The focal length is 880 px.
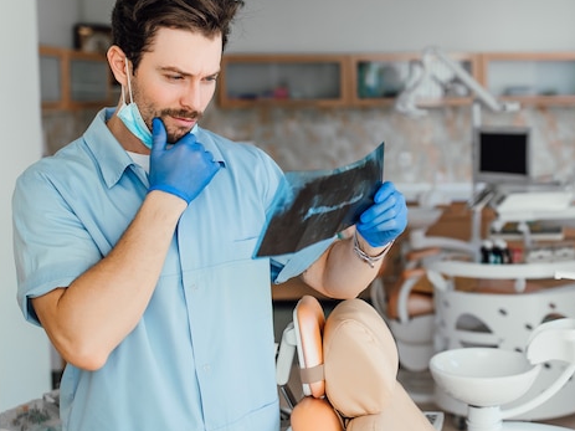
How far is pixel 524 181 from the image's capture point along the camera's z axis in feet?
14.9

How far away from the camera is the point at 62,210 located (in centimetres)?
138

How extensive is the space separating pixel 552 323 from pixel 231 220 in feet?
3.70

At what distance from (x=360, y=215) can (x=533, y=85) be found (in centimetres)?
546

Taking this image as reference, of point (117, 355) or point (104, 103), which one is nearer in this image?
point (117, 355)

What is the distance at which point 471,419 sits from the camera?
7.69ft

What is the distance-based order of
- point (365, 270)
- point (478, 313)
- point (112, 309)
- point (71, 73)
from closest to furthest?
point (112, 309), point (365, 270), point (478, 313), point (71, 73)

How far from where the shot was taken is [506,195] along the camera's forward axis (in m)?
4.06

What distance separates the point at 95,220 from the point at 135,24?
322 mm

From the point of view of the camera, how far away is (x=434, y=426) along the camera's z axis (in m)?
2.03

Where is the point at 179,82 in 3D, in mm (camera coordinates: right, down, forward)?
(-174, -214, 1415)

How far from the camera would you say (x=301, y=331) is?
1.70 m

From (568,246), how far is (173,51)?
10.2 ft

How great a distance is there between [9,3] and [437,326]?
2411mm

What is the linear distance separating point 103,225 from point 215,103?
207 inches

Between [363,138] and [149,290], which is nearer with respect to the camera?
[149,290]

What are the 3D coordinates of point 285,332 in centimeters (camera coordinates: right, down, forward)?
(-1, 23, 177)

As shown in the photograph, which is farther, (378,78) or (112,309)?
(378,78)

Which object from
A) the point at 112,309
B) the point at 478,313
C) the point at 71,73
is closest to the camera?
the point at 112,309

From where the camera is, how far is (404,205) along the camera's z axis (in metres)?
1.62

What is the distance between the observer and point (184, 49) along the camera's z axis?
1.39m

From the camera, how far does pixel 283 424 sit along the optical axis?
6.18 feet

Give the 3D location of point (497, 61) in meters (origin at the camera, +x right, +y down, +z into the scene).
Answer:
(1.60, -1.17, 6.70)
